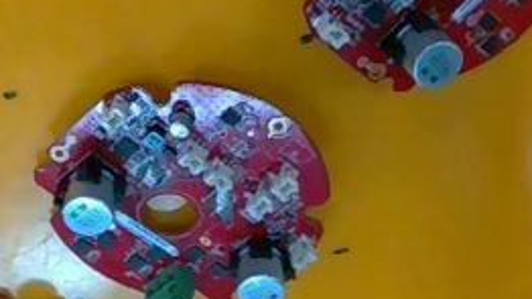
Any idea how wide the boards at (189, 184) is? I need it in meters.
Approximately 0.088 m
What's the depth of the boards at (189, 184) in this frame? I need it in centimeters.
Approximately 25.5 cm
